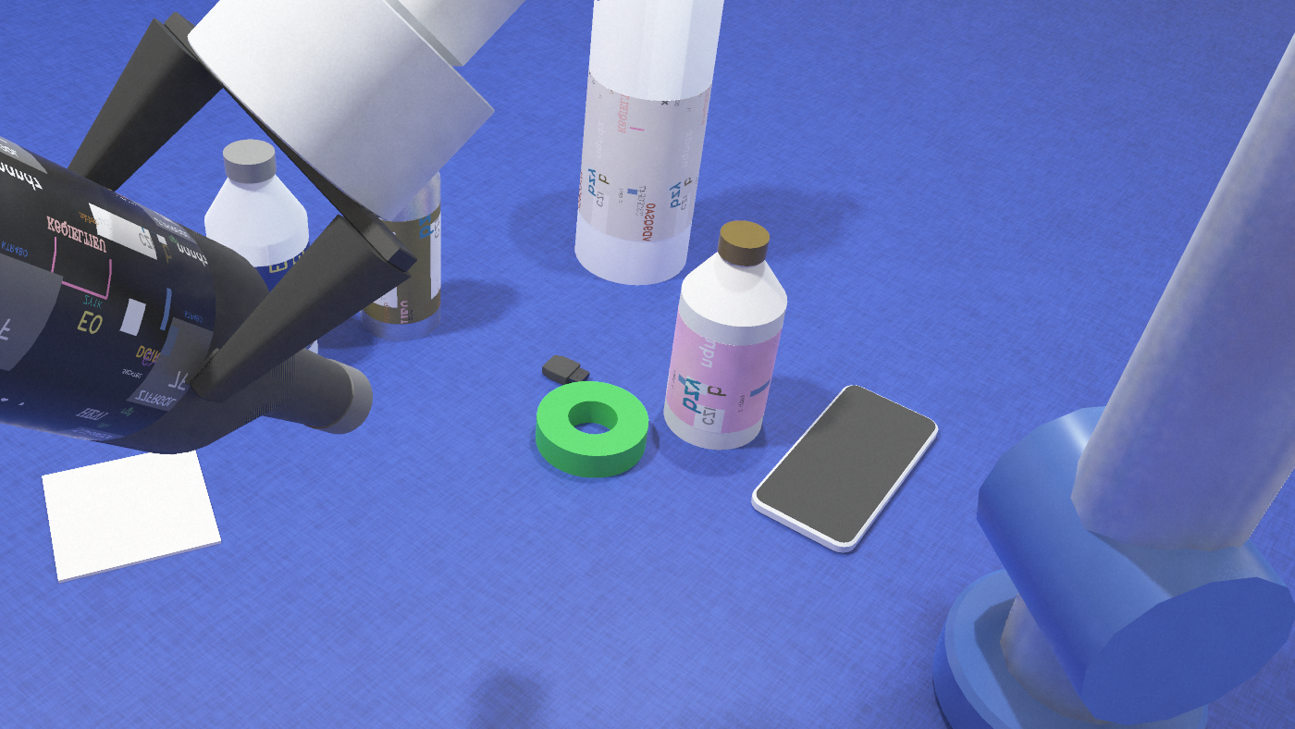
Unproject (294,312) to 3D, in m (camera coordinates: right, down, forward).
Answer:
(-0.105, -0.016, 0.378)

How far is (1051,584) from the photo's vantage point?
60.0cm

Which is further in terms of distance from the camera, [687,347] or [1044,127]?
[1044,127]

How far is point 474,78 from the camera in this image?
1196 millimetres

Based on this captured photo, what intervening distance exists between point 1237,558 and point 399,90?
421mm

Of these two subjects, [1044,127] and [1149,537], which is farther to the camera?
[1044,127]

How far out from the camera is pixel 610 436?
2.625 feet

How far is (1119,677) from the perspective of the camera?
1.919ft

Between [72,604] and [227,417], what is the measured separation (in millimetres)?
331

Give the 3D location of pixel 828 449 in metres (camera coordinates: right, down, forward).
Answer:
(0.118, 0.055, 0.828)

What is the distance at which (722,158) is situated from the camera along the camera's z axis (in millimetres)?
1125

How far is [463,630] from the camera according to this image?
695mm

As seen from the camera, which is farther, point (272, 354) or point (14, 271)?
point (272, 354)

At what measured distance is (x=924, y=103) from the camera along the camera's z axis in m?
1.250

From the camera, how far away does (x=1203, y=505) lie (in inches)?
21.64

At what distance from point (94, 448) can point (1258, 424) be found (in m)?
0.640

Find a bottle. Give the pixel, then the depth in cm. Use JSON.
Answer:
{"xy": [134, 322], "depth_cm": 36.1}

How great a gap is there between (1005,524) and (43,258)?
0.469 metres
